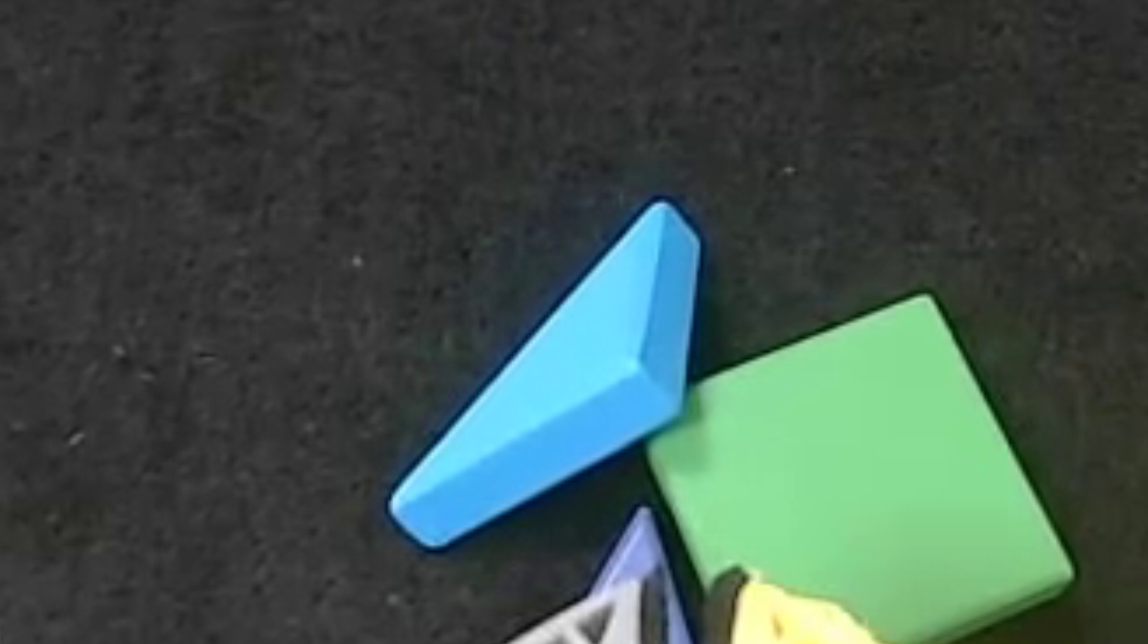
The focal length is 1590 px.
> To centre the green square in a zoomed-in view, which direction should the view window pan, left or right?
right
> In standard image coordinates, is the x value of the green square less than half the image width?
no
